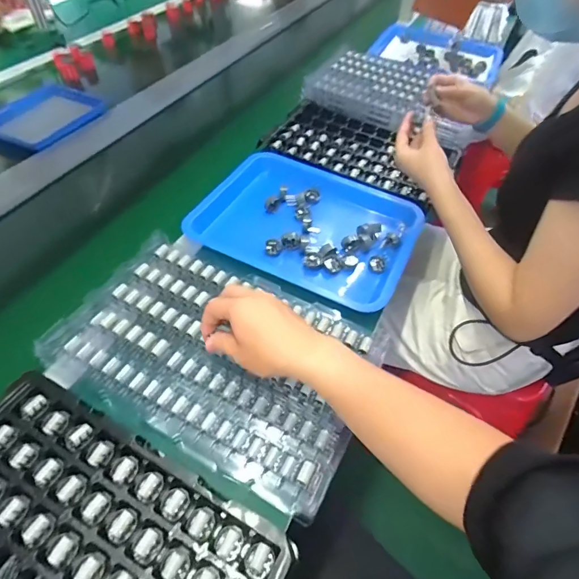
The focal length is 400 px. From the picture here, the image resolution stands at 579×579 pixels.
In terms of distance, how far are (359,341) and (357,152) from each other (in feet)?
1.438

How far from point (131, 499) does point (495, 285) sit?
0.503 metres

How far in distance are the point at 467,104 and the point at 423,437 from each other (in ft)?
1.944

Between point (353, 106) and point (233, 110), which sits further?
point (233, 110)

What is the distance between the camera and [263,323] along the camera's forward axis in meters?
0.417

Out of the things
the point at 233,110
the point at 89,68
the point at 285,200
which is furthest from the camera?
the point at 233,110

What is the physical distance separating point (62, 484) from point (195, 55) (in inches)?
72.13

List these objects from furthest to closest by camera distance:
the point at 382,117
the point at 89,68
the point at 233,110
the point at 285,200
the point at 233,110 → the point at 89,68 → the point at 382,117 → the point at 285,200

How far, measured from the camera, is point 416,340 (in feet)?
2.500

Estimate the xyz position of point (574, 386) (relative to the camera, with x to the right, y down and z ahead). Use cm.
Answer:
(64.6, 21.9, 91.8)

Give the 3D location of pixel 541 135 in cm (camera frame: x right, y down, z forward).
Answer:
(35.2, -21.5, 56.4)

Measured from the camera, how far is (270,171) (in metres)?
0.740

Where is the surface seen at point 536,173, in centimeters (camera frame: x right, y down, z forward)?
(34.7, -16.3, 56.8)

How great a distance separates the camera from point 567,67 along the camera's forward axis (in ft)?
3.587

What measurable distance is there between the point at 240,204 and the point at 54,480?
0.468 meters

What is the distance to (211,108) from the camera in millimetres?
1777

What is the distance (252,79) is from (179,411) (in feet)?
6.095

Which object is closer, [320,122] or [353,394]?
[353,394]

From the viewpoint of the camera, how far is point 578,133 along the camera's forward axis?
523 millimetres

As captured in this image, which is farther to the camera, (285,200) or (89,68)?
(89,68)

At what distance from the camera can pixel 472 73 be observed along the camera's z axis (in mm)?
1094

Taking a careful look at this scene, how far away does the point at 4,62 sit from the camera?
1.142 m

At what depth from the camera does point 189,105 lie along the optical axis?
5.574ft
